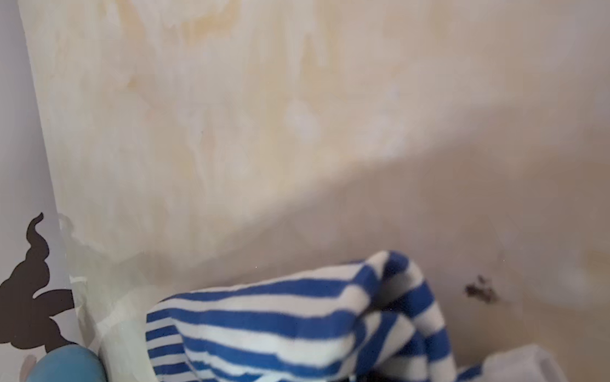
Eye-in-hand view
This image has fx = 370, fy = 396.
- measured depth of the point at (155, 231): 0.257 m.
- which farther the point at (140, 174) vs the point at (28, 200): The point at (28, 200).
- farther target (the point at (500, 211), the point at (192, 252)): The point at (192, 252).
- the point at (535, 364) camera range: 0.078 m.
